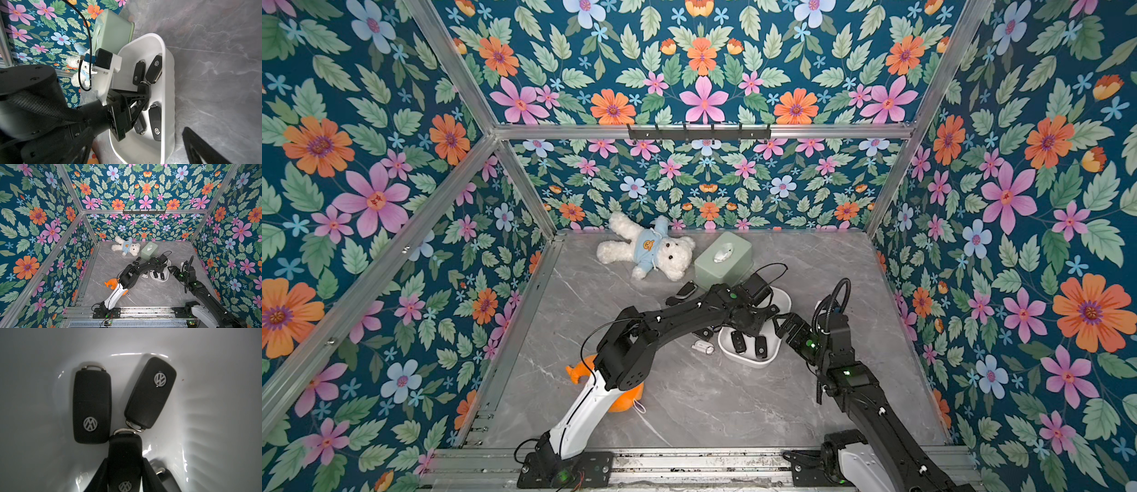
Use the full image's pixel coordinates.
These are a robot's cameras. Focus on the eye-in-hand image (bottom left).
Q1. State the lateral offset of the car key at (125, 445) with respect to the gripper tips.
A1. Just about 1 mm to the left.

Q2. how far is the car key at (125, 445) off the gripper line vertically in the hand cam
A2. 26 mm up.

